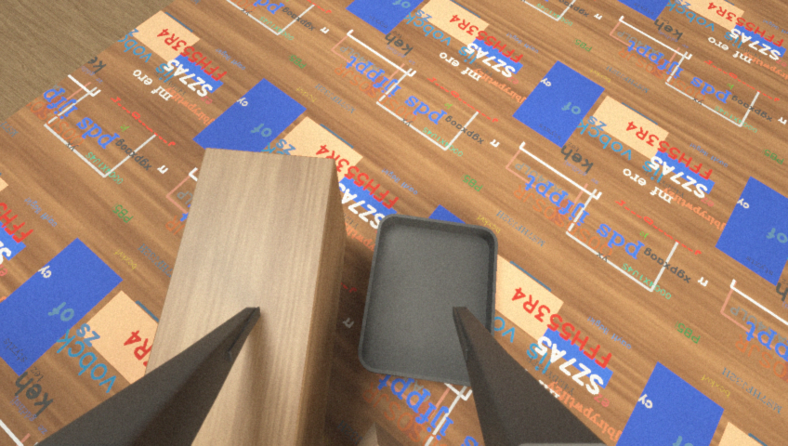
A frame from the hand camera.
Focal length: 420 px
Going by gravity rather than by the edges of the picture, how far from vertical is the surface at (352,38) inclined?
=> 90 degrees
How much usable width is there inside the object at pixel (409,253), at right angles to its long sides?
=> 81mm
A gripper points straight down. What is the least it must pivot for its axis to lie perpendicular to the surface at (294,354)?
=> 0 degrees
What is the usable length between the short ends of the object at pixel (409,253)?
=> 103mm
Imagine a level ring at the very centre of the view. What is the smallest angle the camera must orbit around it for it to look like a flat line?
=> 68 degrees
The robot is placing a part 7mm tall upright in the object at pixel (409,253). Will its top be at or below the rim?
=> yes
